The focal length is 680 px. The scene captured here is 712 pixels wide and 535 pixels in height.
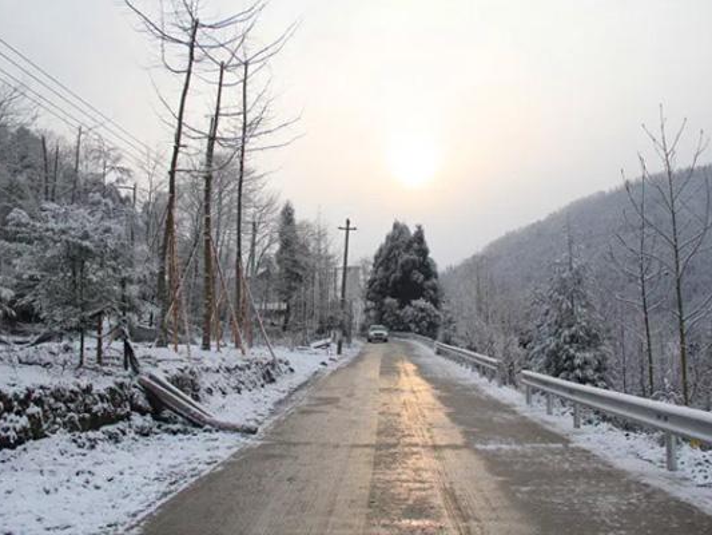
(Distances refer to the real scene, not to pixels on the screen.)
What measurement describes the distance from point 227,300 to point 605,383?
65.3 feet

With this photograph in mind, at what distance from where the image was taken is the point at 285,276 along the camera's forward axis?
78.4 metres

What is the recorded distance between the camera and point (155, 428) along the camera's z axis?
10414 millimetres

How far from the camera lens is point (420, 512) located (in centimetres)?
625

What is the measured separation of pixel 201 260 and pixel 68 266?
4429 centimetres

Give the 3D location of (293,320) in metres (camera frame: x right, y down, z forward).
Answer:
(-7.16, 6.02, 78.16)

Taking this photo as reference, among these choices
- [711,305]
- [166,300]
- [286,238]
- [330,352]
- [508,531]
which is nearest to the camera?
[508,531]

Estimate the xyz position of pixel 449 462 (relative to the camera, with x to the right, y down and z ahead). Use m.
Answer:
(1.19, 2.48, 8.72)

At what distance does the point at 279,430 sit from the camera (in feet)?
37.7

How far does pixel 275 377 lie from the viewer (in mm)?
20282

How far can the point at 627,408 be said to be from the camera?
9538 millimetres

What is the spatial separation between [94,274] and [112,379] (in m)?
1.68

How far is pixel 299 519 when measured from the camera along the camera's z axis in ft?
19.8

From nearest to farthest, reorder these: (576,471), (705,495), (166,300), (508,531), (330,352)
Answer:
(508,531), (705,495), (576,471), (166,300), (330,352)

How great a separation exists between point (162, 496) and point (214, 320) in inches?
633

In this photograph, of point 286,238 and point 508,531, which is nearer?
point 508,531

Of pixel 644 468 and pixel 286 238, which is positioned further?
pixel 286 238

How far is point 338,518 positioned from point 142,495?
7.20 feet

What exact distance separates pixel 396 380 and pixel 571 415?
900cm

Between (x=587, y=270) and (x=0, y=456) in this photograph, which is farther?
(x=587, y=270)

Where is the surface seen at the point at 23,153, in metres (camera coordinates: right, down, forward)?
(-24.49, -8.41, 50.69)

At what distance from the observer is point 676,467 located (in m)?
8.12

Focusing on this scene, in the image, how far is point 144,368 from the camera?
1188 centimetres
